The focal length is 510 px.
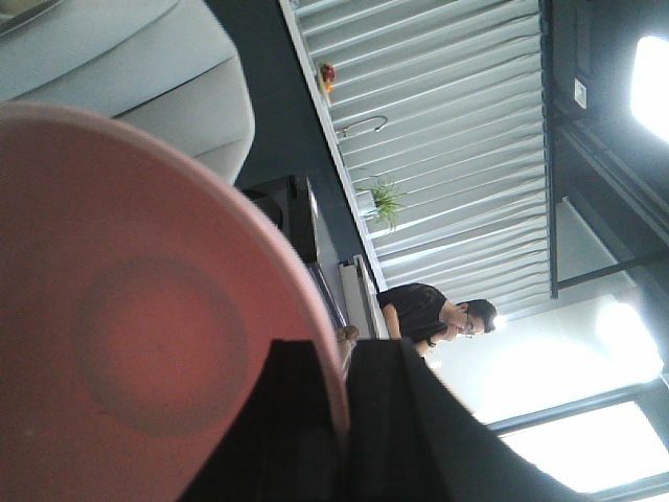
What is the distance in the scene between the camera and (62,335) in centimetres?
15.8

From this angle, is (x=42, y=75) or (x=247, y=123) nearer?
(x=42, y=75)

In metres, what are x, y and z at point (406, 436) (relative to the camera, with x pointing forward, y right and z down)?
(0.083, 0.012, 0.032)

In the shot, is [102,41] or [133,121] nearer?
[102,41]

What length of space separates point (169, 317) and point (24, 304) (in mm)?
41

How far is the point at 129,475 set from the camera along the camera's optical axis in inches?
6.03

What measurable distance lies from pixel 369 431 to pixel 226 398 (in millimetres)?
85

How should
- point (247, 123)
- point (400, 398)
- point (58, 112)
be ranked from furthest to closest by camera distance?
point (247, 123)
point (58, 112)
point (400, 398)

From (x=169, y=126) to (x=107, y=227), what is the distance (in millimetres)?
969

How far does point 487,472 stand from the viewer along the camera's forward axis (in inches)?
2.71

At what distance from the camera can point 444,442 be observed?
0.07 meters

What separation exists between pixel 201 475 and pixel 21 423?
11.2 cm

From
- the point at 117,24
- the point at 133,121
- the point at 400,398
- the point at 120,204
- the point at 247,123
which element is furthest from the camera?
the point at 247,123

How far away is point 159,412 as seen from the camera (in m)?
0.16

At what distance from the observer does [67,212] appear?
0.14 metres

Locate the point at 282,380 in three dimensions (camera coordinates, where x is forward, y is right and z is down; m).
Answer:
(0.095, -0.009, 0.026)

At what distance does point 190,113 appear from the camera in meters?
1.06

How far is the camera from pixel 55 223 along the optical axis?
0.14m

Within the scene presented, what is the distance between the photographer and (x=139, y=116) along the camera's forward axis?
1036mm

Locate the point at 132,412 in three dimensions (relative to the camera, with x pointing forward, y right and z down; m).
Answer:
(0.160, -0.061, 0.053)

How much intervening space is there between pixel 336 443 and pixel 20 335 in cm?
11.8

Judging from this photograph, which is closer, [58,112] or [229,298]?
[58,112]
